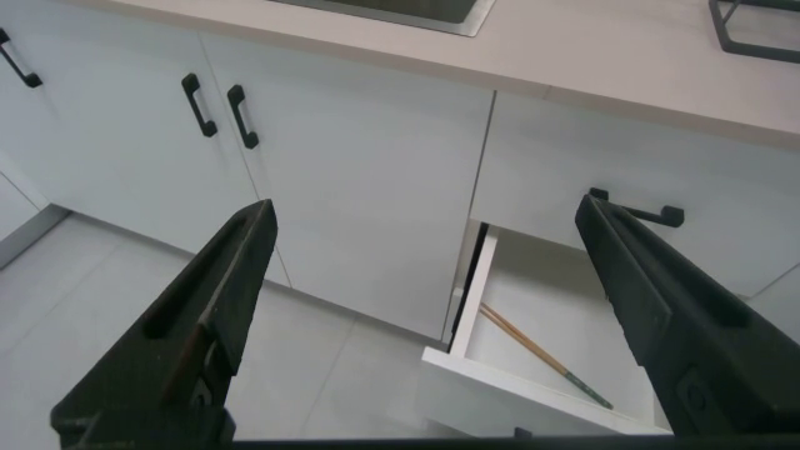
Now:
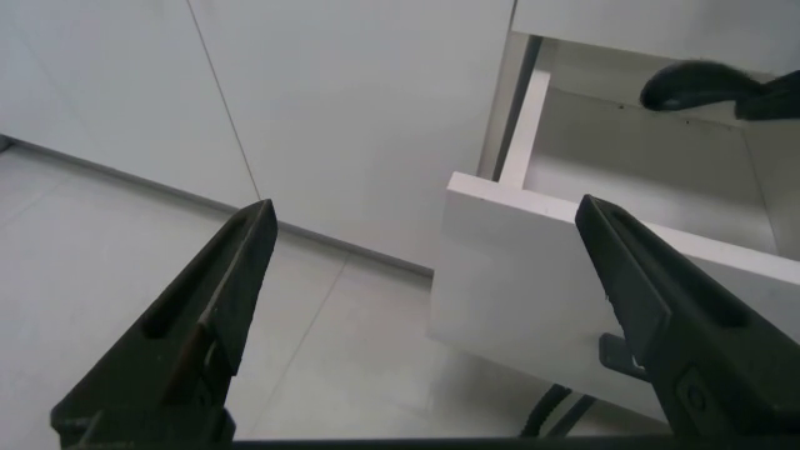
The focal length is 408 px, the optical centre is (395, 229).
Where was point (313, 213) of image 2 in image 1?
[329, 291]
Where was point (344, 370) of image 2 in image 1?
[354, 412]
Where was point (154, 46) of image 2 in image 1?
[215, 186]
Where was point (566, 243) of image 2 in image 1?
[488, 392]
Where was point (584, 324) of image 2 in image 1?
[505, 423]
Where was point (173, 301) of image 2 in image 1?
on the gripper
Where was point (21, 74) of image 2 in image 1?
[100, 182]
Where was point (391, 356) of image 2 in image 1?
[390, 400]
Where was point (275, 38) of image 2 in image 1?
[309, 197]
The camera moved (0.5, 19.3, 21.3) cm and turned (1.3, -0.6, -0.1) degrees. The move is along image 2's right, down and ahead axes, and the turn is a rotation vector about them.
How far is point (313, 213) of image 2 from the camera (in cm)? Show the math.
In image 1: (329, 291)
Lens distortion: small
Without the rotation = (329, 291) rotated by (-1.3, 0.6, 0.1) degrees = (333, 300)
Parallax in y = 300 − 213 = 87 px
Pixels from centre = 300 − 229 = 71 px
Depth = (focal length × move down − pixels from centre × move ahead) ÷ parallax = (408 × 19.3 − 71 × 21.3) ÷ 87 = (7874.4 − 1512.3) ÷ 87 = 6362.1 ÷ 87 = 73.1 cm
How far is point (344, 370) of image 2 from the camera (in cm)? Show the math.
In image 1: (354, 412)
Lens distortion: small
Without the rotation = (354, 412) rotated by (-1.3, 0.6, 0.1) degrees = (358, 423)
Parallax in y = 423 − 370 = 53 px
Pixels from centre = 423 − 229 = 194 px
Depth = (focal length × move down − pixels from centre × move ahead) ÷ parallax = (408 × 19.3 − 194 × 21.3) ÷ 53 = (7874.4 − 4132.2) ÷ 53 = 3742.2 ÷ 53 = 70.6 cm
